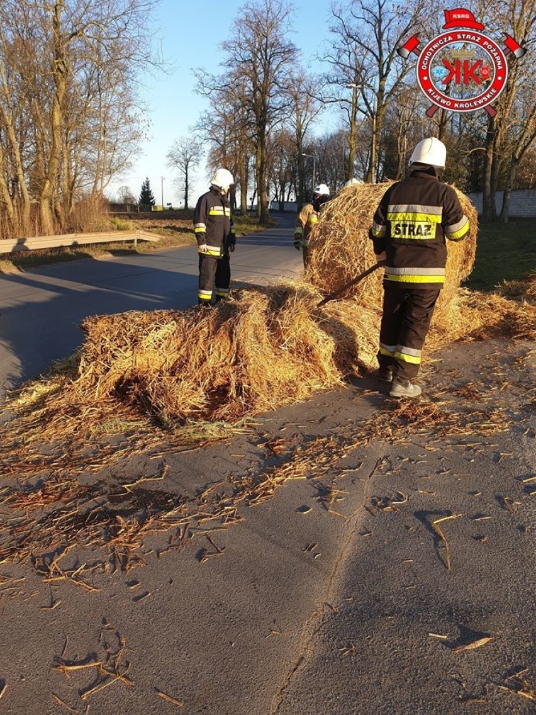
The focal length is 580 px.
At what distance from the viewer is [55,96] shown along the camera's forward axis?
21672 millimetres

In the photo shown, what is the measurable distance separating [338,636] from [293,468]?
153 cm

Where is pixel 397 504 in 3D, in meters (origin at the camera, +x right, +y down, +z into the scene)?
(0.76, 0.86, 3.39)

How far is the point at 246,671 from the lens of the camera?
86.8 inches

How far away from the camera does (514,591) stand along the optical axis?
2.61m

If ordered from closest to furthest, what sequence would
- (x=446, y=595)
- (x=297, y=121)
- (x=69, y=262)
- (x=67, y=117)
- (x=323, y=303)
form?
(x=446, y=595)
(x=323, y=303)
(x=69, y=262)
(x=67, y=117)
(x=297, y=121)

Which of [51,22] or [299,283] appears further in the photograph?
[51,22]

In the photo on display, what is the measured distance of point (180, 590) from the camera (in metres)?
2.69

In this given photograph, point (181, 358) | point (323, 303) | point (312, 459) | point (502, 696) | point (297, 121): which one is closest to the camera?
point (502, 696)

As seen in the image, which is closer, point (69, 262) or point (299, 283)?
point (299, 283)

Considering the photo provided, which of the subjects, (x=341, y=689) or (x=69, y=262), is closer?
(x=341, y=689)

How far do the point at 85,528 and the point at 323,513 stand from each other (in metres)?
1.34

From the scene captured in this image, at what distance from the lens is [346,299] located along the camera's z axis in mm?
7312

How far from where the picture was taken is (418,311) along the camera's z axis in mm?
5258

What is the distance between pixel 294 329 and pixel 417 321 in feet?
3.79

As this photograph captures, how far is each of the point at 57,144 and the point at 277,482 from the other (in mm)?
21857

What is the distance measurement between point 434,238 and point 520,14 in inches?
1053

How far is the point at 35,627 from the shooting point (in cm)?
246

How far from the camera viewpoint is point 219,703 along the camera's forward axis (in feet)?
6.80

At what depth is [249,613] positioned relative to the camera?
252 centimetres

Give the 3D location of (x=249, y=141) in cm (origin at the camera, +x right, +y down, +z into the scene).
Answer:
(-141, -1639, 4378)

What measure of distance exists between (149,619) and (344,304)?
466 cm

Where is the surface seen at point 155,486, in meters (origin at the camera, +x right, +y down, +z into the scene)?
(-0.72, 0.83, 3.68)
